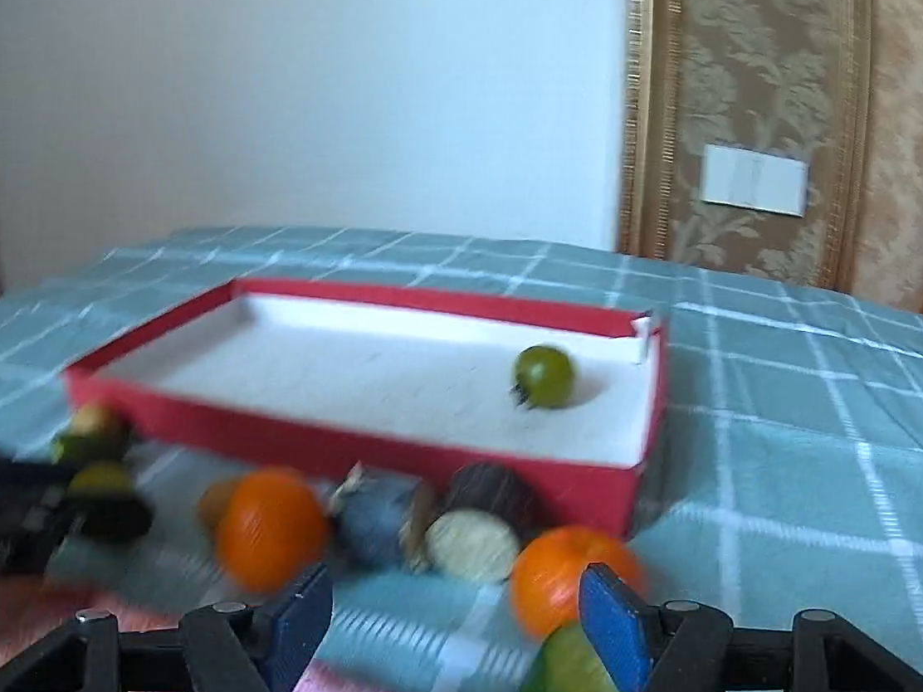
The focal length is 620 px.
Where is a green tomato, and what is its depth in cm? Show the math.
Position in the image: (543, 371)
Edges: (514, 376), (575, 376)
Apparent span = 575 - 514 = 61 px
Physical span ≈ 3.3 cm
Depth = focal length · physical span / apparent span = 620 · 3.3 / 61 = 33.5 cm
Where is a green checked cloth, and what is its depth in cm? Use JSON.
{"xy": [837, 460], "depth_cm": 29.5}
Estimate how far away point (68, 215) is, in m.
0.974
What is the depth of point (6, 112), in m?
0.862
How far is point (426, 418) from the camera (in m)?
0.326
